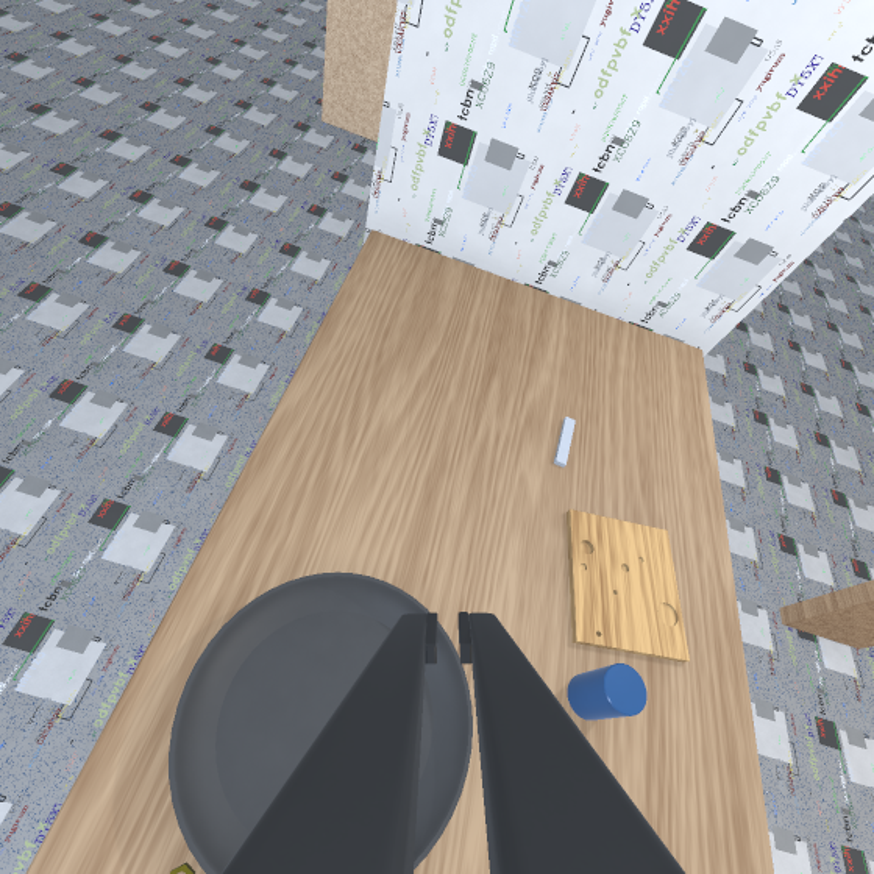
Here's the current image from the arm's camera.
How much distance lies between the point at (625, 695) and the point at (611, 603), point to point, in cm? 12 cm
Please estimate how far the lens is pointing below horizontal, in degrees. 55°
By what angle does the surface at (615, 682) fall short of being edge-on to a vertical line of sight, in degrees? 90°
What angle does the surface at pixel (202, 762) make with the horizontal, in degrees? 33°
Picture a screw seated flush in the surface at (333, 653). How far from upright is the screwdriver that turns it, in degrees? 0°
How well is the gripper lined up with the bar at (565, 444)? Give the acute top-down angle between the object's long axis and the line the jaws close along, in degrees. 71°
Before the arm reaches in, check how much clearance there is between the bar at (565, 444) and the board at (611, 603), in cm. 6 cm
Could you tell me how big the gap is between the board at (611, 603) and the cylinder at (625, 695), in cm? 3 cm
